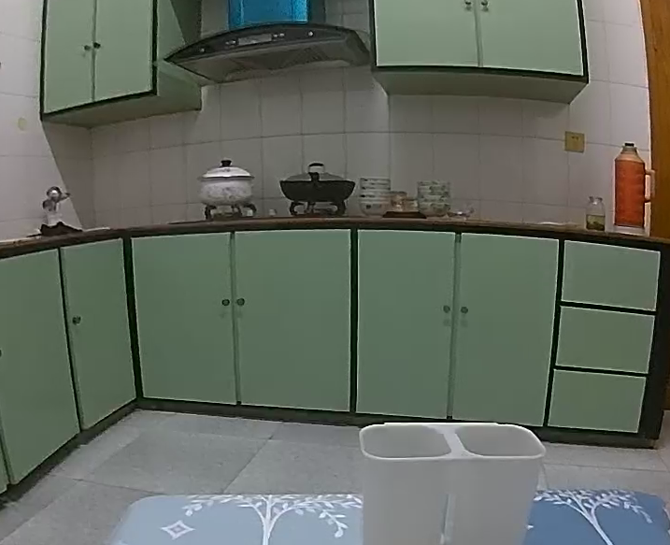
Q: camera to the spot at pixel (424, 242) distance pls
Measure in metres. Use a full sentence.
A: The distance between the camera and the spot at pixel (424, 242) comes out to 2.00 m.
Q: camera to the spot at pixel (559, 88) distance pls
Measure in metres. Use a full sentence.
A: The distance between the camera and the spot at pixel (559, 88) comes out to 2.08 m.
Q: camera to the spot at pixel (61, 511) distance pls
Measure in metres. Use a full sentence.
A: The distance between the camera and the spot at pixel (61, 511) comes out to 1.43 m.
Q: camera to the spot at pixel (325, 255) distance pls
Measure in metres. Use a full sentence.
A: The distance between the camera and the spot at pixel (325, 255) comes out to 2.09 m.
